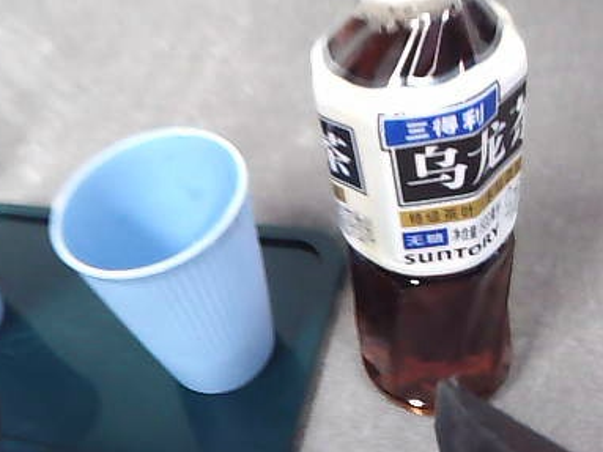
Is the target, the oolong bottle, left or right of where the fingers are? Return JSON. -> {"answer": "right"}
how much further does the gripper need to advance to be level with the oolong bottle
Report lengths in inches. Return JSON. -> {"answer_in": 3.5}
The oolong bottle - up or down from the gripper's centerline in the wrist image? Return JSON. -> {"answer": "up"}
